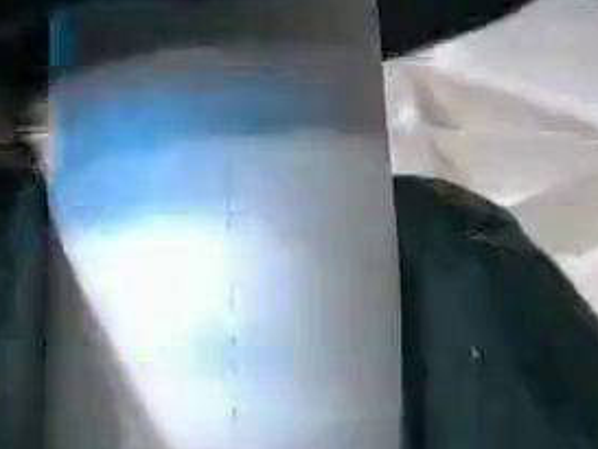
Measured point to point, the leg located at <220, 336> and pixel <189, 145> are 20 millimetres apart.
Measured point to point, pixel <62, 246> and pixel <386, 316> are 35 millimetres apart.
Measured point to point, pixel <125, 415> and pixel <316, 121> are 36 millimetres apart.
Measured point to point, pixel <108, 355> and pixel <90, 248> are 11 millimetres apart.
